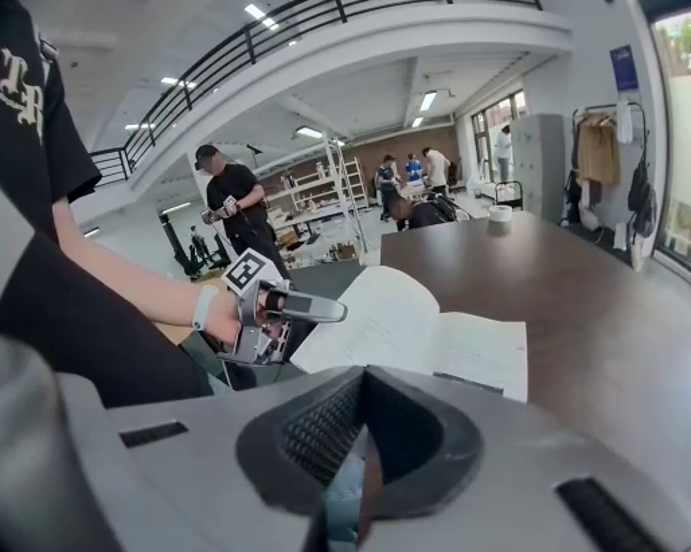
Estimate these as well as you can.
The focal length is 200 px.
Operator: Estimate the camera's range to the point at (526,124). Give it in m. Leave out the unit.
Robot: 1.884
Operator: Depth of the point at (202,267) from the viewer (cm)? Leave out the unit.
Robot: 551.9
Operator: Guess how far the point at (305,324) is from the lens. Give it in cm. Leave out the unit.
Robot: 28.9
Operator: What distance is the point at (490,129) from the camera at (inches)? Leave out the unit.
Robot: 157.9
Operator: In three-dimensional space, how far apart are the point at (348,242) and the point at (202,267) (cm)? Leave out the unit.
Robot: 495.3
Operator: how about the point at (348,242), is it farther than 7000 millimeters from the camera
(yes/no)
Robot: no
